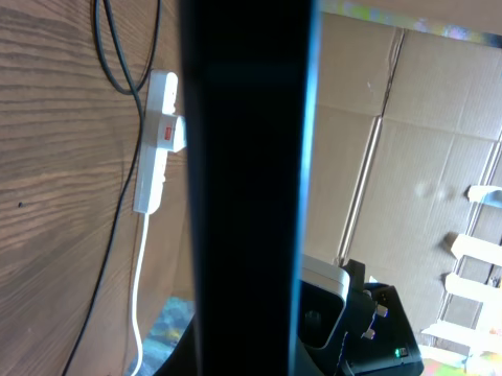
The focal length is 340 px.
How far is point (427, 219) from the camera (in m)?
0.89
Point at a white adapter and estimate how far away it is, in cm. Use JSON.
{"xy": [163, 137], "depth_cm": 45.6}
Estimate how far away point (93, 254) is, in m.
0.40
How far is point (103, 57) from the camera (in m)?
0.32
